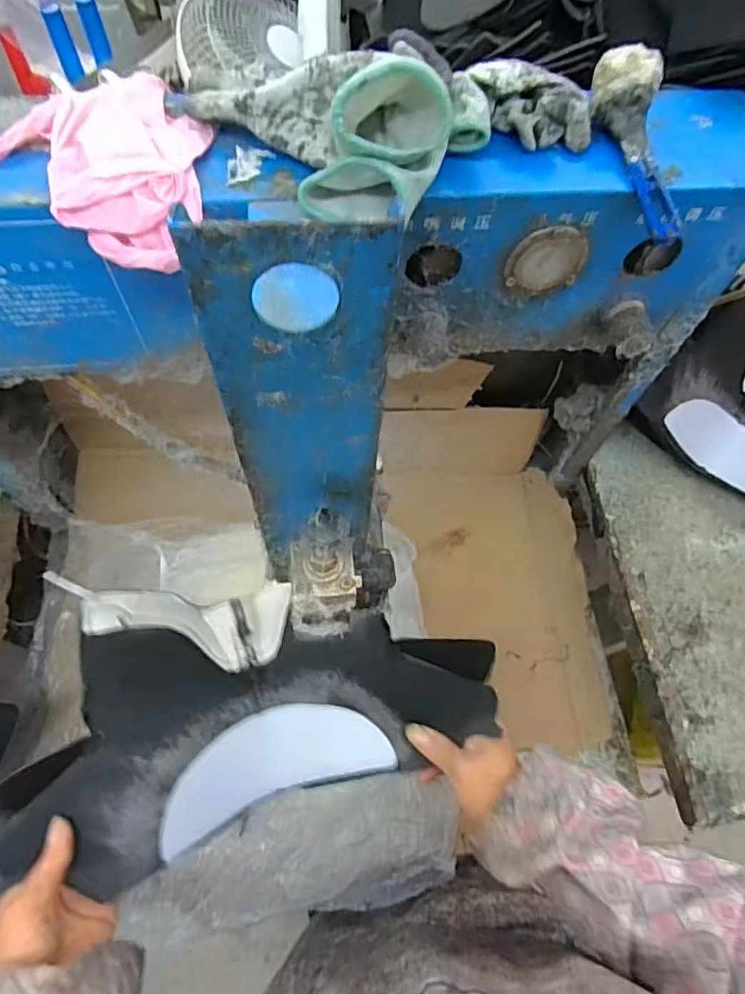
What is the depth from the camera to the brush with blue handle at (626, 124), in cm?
36.5
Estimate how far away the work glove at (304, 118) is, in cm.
33.8
